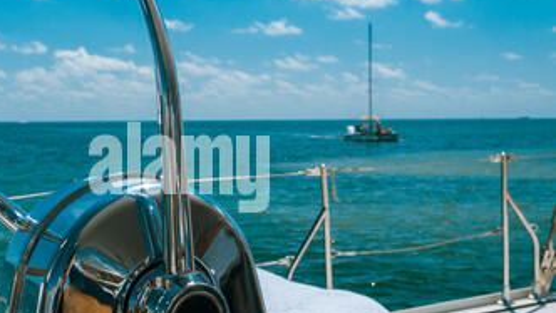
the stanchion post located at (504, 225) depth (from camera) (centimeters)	391.0
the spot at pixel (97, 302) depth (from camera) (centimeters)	111.9
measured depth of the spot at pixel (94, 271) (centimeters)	112.0
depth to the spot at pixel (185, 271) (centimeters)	112.3
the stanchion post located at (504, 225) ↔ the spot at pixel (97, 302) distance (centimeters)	310.4
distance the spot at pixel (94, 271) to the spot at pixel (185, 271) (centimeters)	10.1
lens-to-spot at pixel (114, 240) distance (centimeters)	113.0
